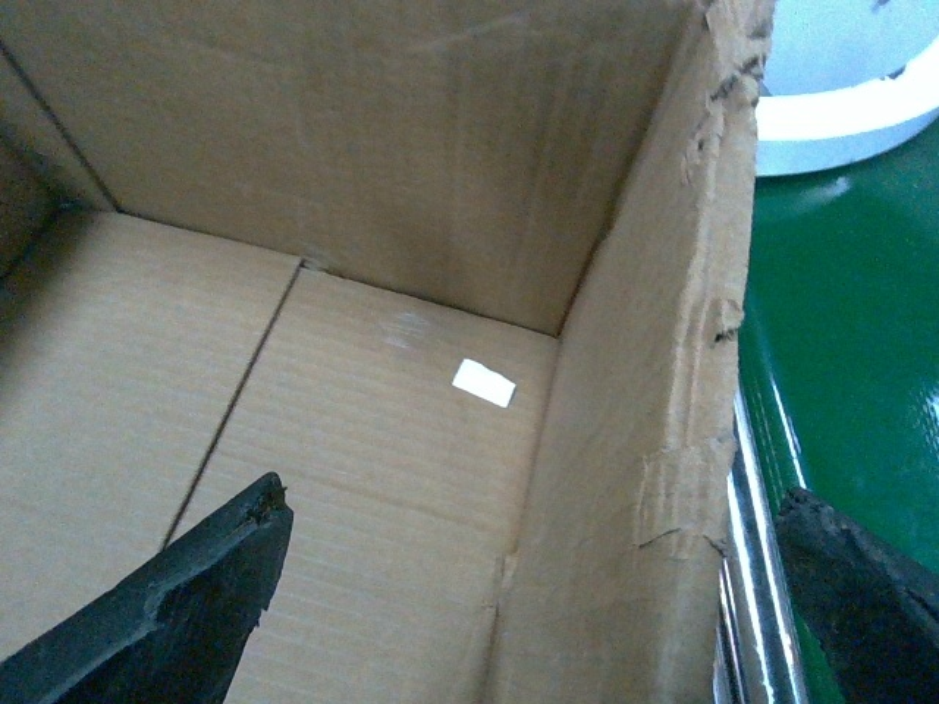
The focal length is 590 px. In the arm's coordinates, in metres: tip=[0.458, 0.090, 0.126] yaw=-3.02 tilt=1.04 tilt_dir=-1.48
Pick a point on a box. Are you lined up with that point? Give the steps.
Box: pixel (333, 201)
Spot straight below the gripper: (478, 612)
Offset right in the picture ≈ -0.073 m
Offset up in the picture ≈ 0.166 m
Picture right, in the arm's axes = (cos(yaw), sin(yaw)) = (cos(-3.02), sin(-3.02)) = (-0.993, -0.121)
Picture up, in the arm's axes = (-sin(yaw), cos(yaw)) = (0.121, -0.993)
Move = offset right * picture right + offset up * picture up = -0.073 * (-0.993, -0.121) + 0.166 * (0.121, -0.993) = (0.093, -0.156) m
New position = tip + move = (0.458, 0.090) + (0.093, -0.156) = (0.551, -0.066) m
Length of the move = sqrt(0.093^2 + (-0.156)^2) = 0.182 m
Lined up (within 0.02 m)? 0.182 >= 0.02, so no
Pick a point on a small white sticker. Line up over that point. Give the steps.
Small white sticker: pixel (477, 380)
Spot straight below the gripper: (478, 612)
Offset right in the picture ≈ -0.004 m
Offset up in the picture ≈ 0.109 m
Picture right, in the arm's axes = (cos(yaw), sin(yaw)) = (cos(-3.02), sin(-3.02)) = (-0.993, -0.121)
Picture up, in the arm's axes = (-sin(yaw), cos(yaw)) = (0.121, -0.993)
Move = offset right * picture right + offset up * picture up = -0.004 * (-0.993, -0.121) + 0.109 * (0.121, -0.993) = (0.017, -0.108) m
New position = tip + move = (0.458, 0.090) + (0.017, -0.108) = (0.475, -0.018) m
Length of the move = sqrt(0.017^2 + (-0.108)^2) = 0.109 m
Lined up to begin with (within 0.02 m)? 0.109 >= 0.02, so no
